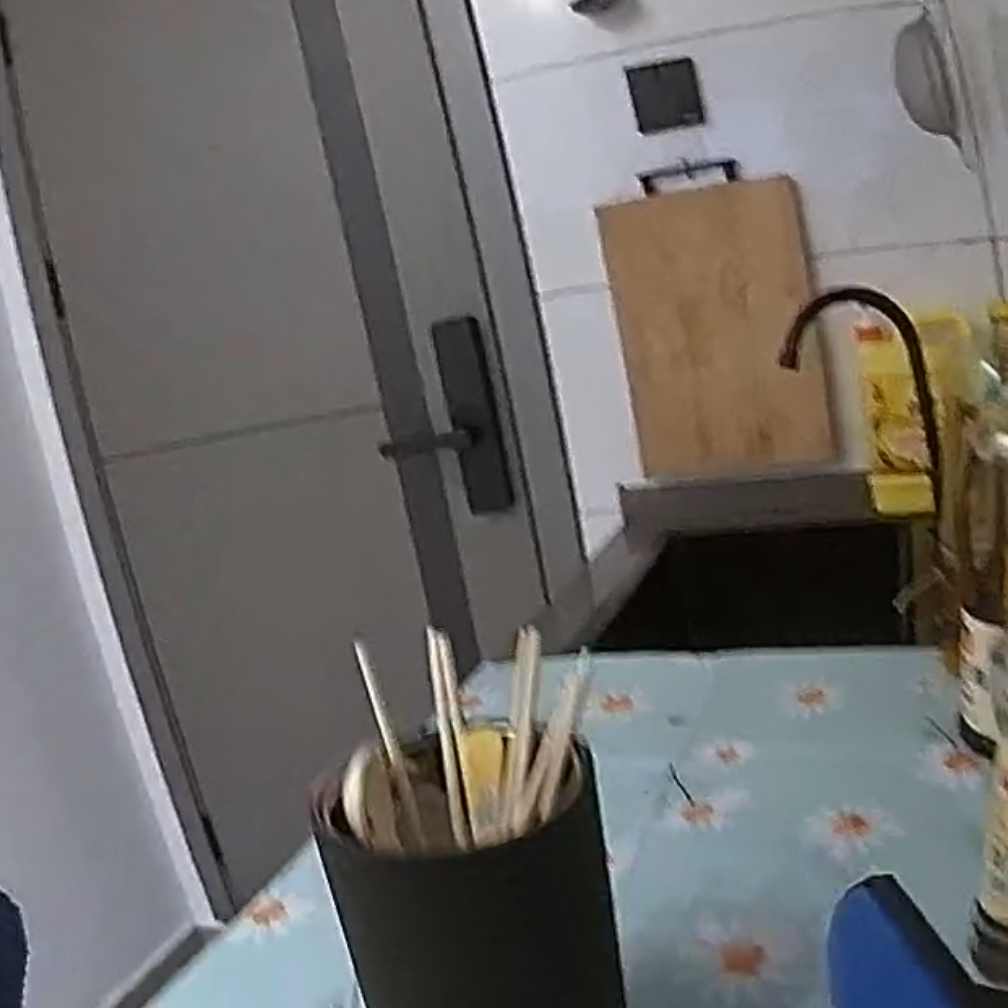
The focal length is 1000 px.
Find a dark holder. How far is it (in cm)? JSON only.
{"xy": [481, 956], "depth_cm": 33.3}
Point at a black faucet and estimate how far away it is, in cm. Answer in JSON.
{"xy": [887, 312], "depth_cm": 93.3}
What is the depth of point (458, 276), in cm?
132.8
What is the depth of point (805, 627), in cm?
117.7
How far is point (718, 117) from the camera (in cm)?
108.0
